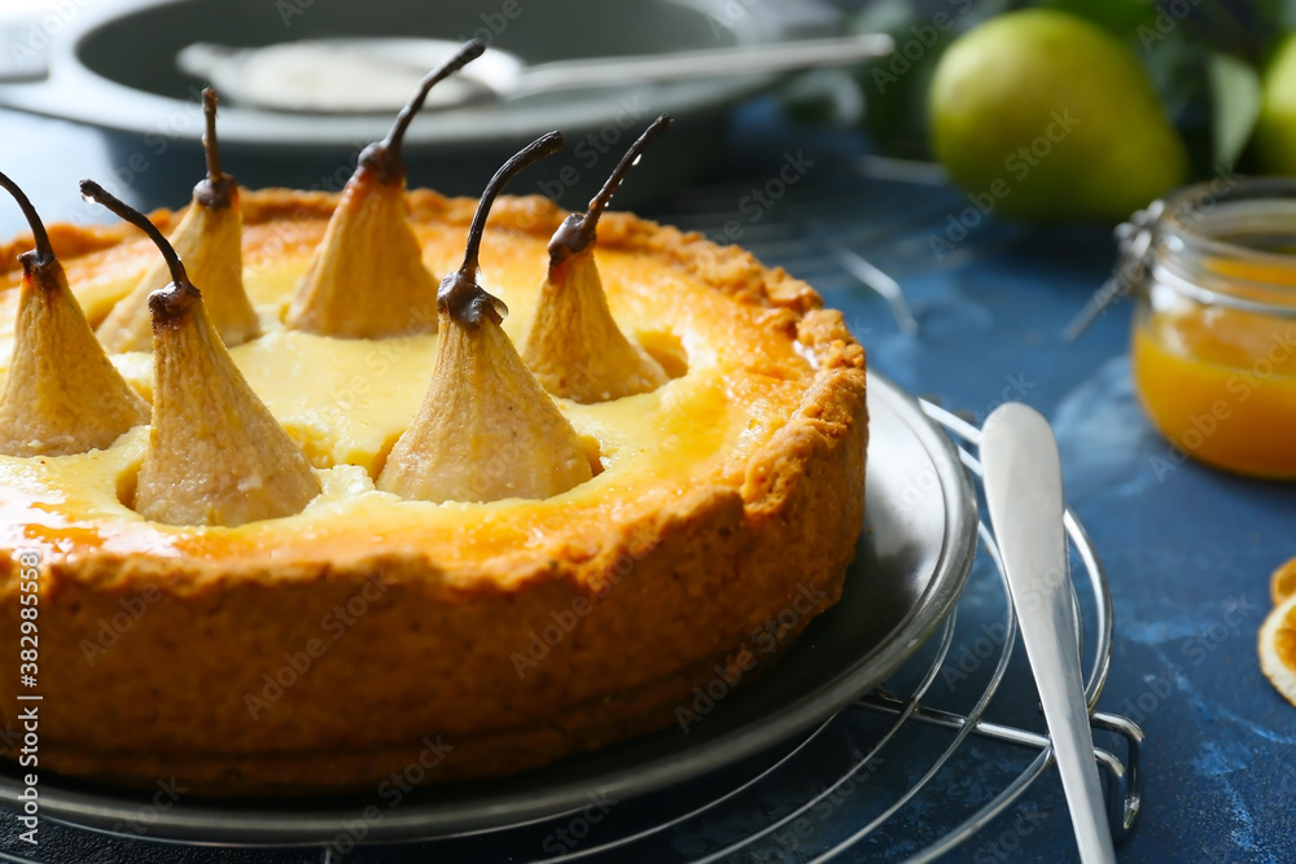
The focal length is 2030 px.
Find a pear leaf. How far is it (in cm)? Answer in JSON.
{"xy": [1231, 106], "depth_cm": 58.9}
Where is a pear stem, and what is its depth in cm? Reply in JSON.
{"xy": [465, 277], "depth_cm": 38.6}
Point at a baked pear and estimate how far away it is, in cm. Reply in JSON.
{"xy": [484, 397], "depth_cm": 38.7}
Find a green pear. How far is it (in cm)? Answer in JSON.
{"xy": [1050, 121], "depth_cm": 58.8}
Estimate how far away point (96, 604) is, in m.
0.36
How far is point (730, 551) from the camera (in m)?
0.38
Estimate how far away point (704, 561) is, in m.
0.38
